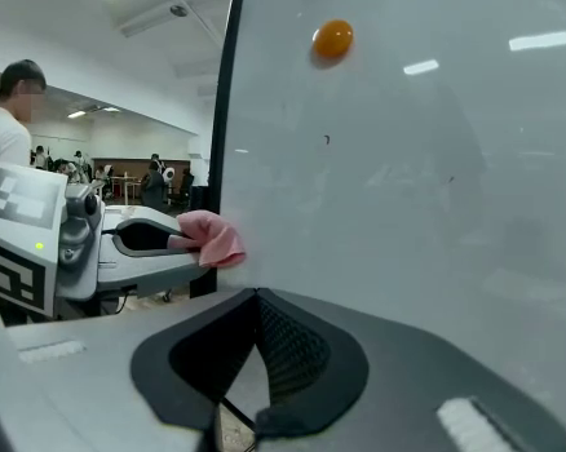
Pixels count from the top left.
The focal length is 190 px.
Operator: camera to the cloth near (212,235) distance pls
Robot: 154 mm
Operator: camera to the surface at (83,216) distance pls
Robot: 94 mm
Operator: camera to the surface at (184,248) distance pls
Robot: 149 mm
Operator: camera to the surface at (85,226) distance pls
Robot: 94 mm
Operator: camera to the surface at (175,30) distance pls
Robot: 1815 mm
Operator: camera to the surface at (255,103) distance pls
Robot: 159 mm
